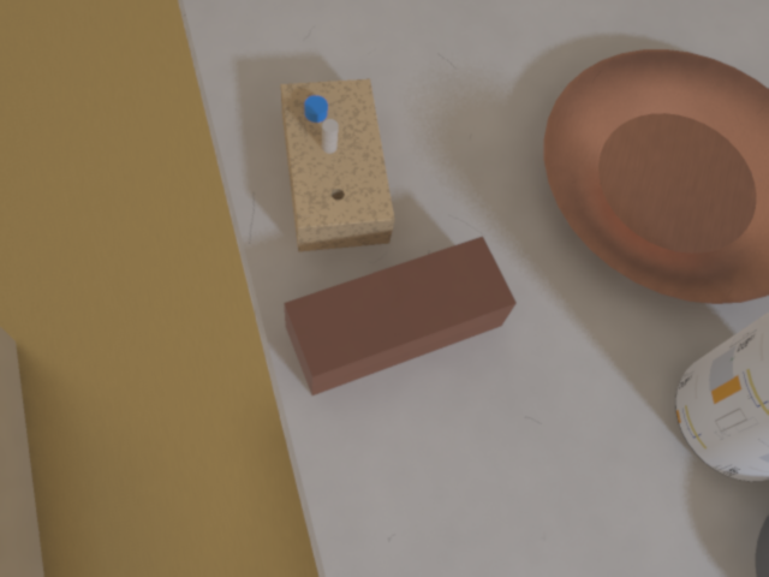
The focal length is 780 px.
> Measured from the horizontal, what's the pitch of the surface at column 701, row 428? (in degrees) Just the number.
90
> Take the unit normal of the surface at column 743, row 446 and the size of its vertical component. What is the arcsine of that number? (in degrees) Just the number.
0
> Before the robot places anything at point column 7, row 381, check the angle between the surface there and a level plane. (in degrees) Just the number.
90
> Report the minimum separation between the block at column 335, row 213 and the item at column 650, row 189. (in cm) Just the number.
8.8
